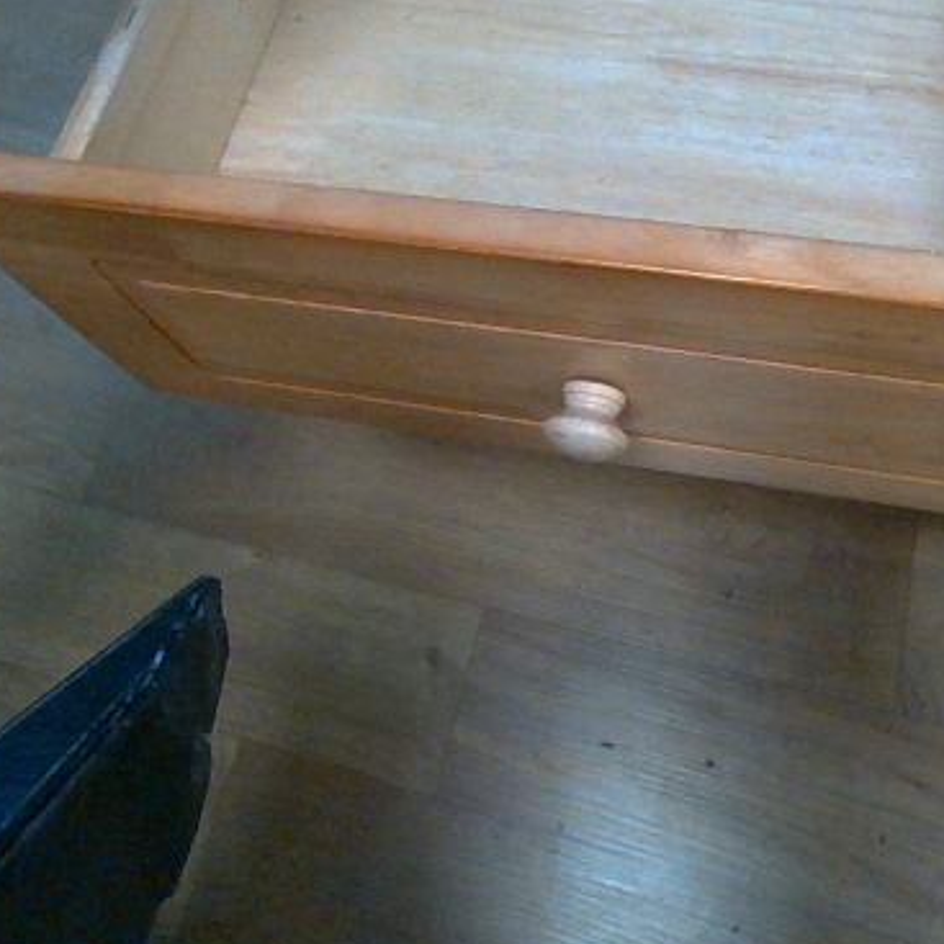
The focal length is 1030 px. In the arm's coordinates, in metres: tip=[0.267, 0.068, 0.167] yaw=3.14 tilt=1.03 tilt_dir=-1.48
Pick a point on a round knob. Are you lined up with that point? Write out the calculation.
Round knob: pixel (582, 433)
Spot straight below the gripper: (688, 867)
Error right in the image ≈ -0.020 m
Error up in the image ≈ 0.094 m
Image right, in the arm's axes = (cos(yaw), sin(yaw)) = (cos(3.14), sin(3.14)) = (-1.000, 0.002)
Image up, in the arm's axes = (-sin(yaw), cos(yaw)) = (-0.002, -1.000)
Move = error right × image right + error up × image up = -0.020 × (-1.000, 0.002) + 0.094 × (-0.002, -1.000) = (0.020, -0.094) m
Target = tip + move = (0.267, 0.068) + (0.020, -0.094) = (0.287, -0.026) m
Length of the move = √(0.020² + (-0.094)²) = 0.096 m
Lined up (within 0.02 m)? 0.096 ≥ 0.02, so no
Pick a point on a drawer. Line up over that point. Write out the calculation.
Drawer: pixel (834, 111)
Spot straight below the gripper: (688, 867)
Error right in the image ≈ 0.069 m
Error up in the image ≈ 0.233 m
Image right, in the arm's axes = (cos(yaw), sin(yaw)) = (cos(3.14), sin(3.14)) = (-1.000, 0.002)
Image up, in the arm's axes = (-sin(yaw), cos(yaw)) = (-0.002, -1.000)
Move = error right × image right + error up × image up = 0.069 × (-1.000, 0.002) + 0.233 × (-0.002, -1.000) = (-0.069, -0.233) m
Target = tip + move = (0.267, 0.068) + (-0.069, -0.233) = (0.198, -0.165) m
Length of the move = √((-0.069)² + (-0.233)²) = 0.243 m
Lined up before moving (within 0.02 m)? 0.243 ≥ 0.02, so no
